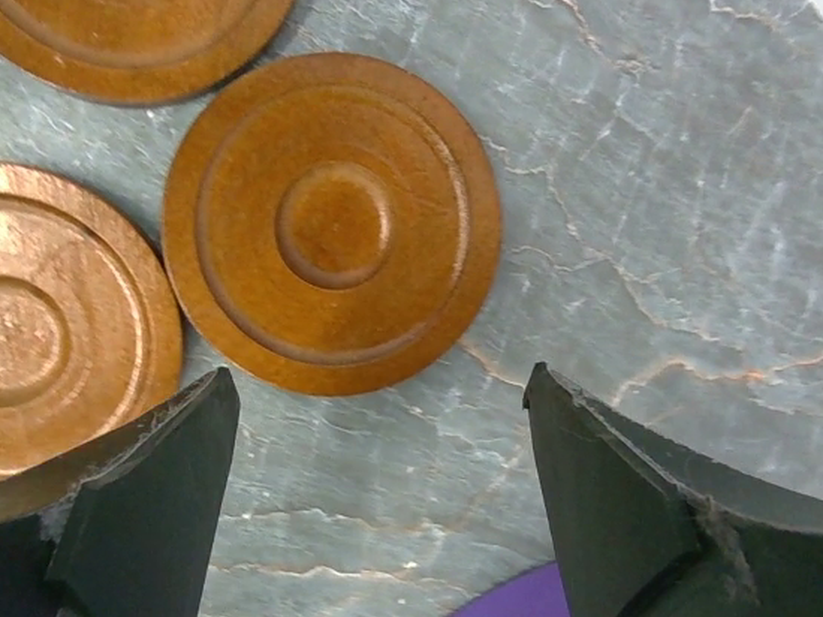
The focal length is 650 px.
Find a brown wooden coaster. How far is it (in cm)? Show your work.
Position in the image: (332, 211)
Edge pixels: (332, 54), (332, 394)
Size in the image = 394 - 54 = 340 px
Physical size ~ 10.8 cm
Distance from the camera = focal length * physical size / size in the image = 650 * 10.8 / 340 = 20.6 cm
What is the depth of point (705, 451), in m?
0.256
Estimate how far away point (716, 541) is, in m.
0.065
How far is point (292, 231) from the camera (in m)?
0.210
